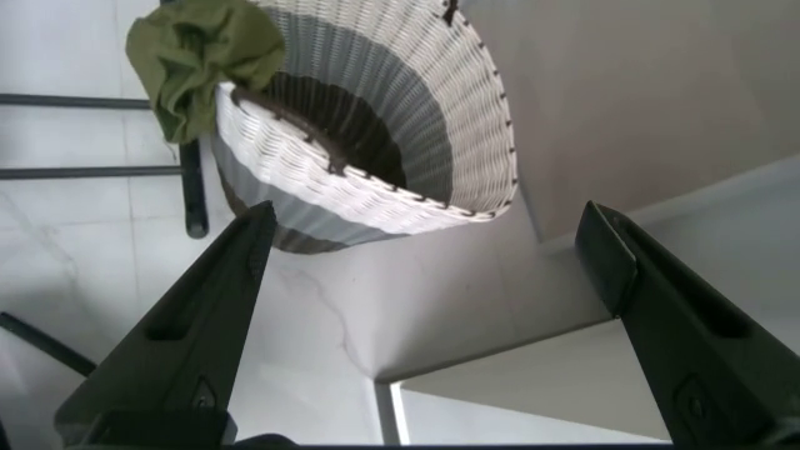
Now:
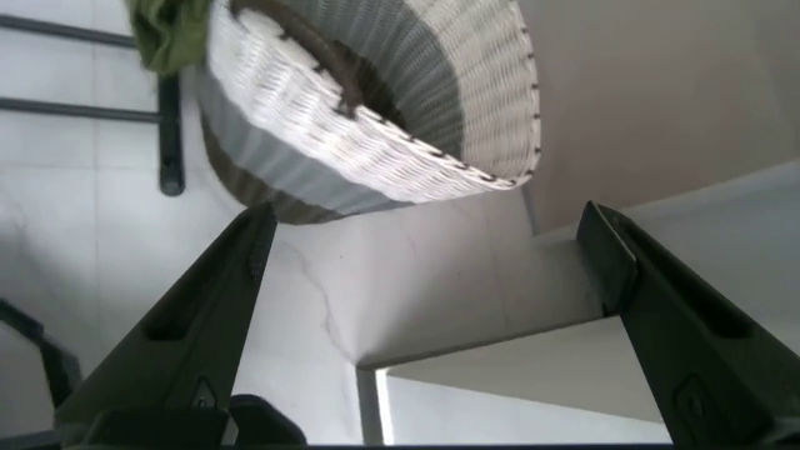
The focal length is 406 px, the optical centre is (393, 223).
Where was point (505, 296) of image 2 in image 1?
[514, 304]
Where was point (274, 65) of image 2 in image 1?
[271, 138]
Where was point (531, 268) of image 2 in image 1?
[539, 275]
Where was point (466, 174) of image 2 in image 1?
[448, 212]
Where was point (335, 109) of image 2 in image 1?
[326, 169]
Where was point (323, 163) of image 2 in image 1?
[323, 208]
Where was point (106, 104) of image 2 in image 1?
[136, 162]
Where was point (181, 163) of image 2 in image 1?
[205, 208]
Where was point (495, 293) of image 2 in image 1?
[504, 302]
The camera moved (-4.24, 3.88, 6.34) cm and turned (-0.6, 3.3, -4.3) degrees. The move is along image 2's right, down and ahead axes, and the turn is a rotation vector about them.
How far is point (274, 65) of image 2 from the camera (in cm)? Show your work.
Match in image 1: (271, 138)
Lens distortion: small
Without the rotation = (271, 138) rotated by (0.6, -3.3, 4.3) degrees = (252, 122)
Shift in y = 122 − 65 = 57 px
Pixels from centre = 122 − 223 = -101 px
Depth = (focal length × move down − pixels from centre × move ahead) ÷ shift = (406 × 3.88 − (-101) × 6.34) ÷ 57 = (1575.28 − (-640.34)) ÷ 57 = 2215.62 ÷ 57 = 38.9 cm
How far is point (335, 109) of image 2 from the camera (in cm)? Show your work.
Match in image 1: (326, 169)
Lens distortion: small
Without the rotation = (326, 169) rotated by (0.6, -3.3, 4.3) degrees = (306, 158)
Shift in y = 158 − 109 = 49 px
Pixels from centre = 158 − 223 = -65 px
Depth = (focal length × move down − pixels from centre × move ahead) ÷ shift = (406 × 3.88 − (-65) × 6.34) ÷ 49 = (1575.28 − (-412.1)) ÷ 49 = 1987.38 ÷ 49 = 40.6 cm
